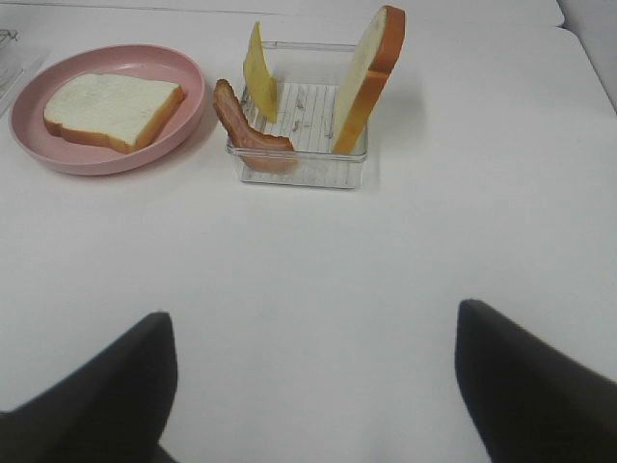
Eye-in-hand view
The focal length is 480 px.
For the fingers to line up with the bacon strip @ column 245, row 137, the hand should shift 5.3 cm left.
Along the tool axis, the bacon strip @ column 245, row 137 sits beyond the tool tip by 35.3 cm.
